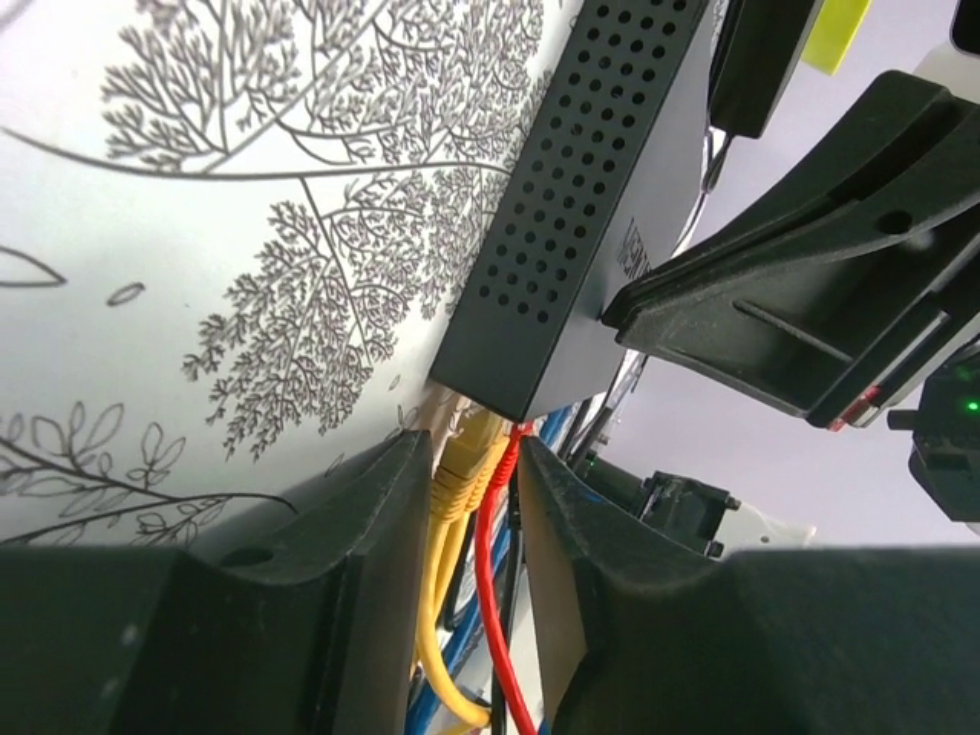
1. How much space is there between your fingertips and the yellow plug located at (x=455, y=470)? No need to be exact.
1 cm
